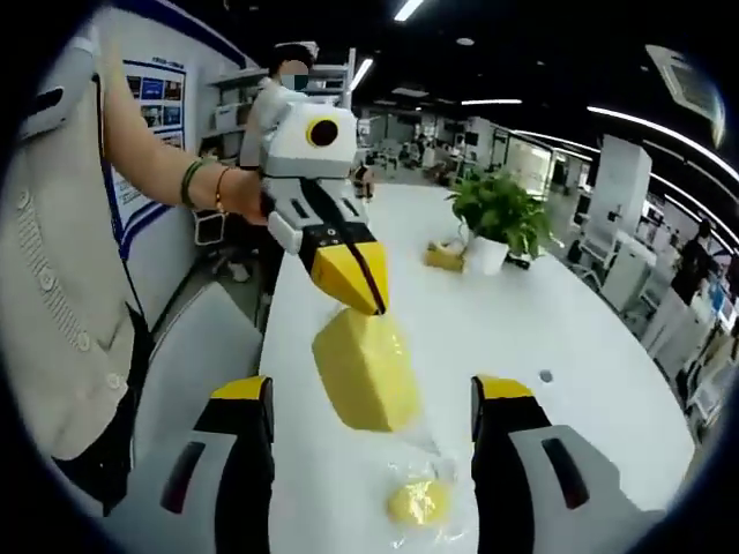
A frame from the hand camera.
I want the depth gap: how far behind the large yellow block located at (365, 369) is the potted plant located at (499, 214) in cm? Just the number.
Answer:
48.5
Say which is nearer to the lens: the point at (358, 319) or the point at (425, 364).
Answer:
point at (358, 319)
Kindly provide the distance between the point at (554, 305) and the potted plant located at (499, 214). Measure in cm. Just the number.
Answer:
36.2
